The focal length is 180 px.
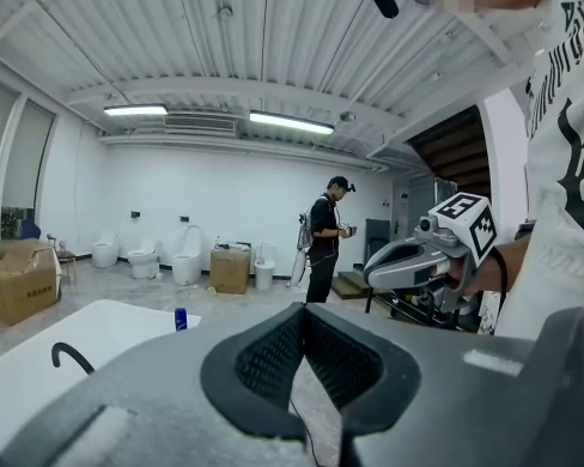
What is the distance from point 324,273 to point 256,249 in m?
2.10

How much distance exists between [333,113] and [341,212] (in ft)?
6.95

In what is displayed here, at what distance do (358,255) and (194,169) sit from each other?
4.08m

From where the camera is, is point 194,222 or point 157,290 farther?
point 194,222

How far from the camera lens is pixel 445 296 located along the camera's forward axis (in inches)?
7.66

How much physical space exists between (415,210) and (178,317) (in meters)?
3.04

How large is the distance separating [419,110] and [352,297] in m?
3.10

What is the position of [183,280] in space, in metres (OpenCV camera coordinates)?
(-1.814, 0.812, 2.777)

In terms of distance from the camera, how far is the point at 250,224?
361.9 centimetres

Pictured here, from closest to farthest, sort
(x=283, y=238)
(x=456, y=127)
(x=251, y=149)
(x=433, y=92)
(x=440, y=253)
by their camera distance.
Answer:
1. (x=440, y=253)
2. (x=433, y=92)
3. (x=456, y=127)
4. (x=251, y=149)
5. (x=283, y=238)

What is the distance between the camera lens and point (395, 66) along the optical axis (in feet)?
4.35

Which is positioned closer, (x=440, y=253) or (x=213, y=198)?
(x=440, y=253)

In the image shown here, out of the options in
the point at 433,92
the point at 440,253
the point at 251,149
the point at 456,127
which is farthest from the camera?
the point at 251,149

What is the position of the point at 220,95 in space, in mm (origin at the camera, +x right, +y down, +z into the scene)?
(-1094, -2048, 2180)

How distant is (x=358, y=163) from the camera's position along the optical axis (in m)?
3.53

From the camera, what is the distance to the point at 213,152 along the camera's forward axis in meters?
3.42

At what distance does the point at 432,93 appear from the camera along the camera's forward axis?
1.55 m

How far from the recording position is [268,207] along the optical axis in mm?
3664

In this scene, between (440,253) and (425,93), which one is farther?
(425,93)

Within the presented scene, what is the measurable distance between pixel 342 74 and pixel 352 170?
2.49 meters

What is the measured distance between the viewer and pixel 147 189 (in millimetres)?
3213

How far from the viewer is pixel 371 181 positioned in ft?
13.26

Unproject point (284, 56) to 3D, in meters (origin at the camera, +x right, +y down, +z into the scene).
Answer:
(-0.107, -1.899, 1.443)
